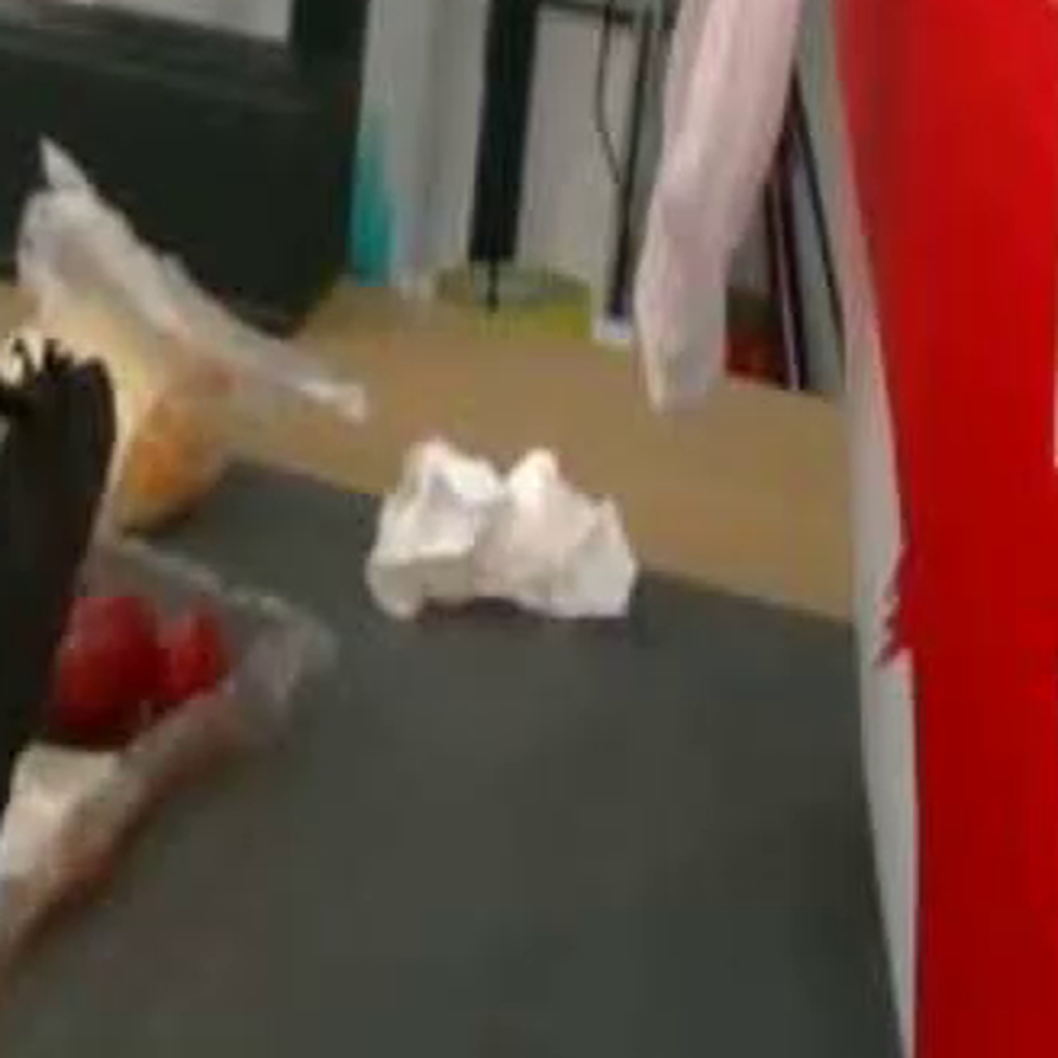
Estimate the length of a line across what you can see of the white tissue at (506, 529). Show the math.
True size ≈ 8.7 cm
Opposite edges: (379, 529), (620, 529)
Apparent size = 620 - 379 = 241 px
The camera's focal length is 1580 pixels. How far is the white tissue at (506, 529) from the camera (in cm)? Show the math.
Depth = focal length × true size / apparent size = 1580 × 8.7 / 241 = 57.0 cm
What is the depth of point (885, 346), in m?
0.294
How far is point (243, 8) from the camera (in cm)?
106.1
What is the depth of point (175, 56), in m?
0.773
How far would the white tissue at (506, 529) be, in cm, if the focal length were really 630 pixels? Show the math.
Depth = focal length × true size / apparent size = 630 × 8.7 / 241 = 22.7 cm
